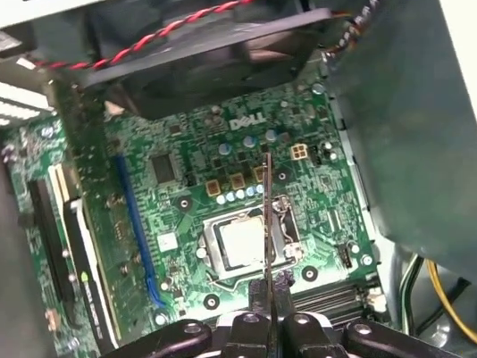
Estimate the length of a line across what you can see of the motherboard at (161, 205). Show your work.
Real size ~ 24.5 cm
Opposite edges: (26, 230), (350, 172)
Size in pixels = sqrt((350 - 26)**2 + (230 - 172)**2) = 329 px
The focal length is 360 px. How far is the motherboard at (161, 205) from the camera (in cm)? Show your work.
Depth = focal length * real size / size in pixels = 360 * 24.5 / 329 = 26.8 cm
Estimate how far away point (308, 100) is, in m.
0.267
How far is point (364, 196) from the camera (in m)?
0.270
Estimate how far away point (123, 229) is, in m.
0.229
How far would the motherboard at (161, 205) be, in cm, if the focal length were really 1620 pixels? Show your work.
Depth = focal length * real size / size in pixels = 1620 * 24.5 / 329 = 120.6 cm
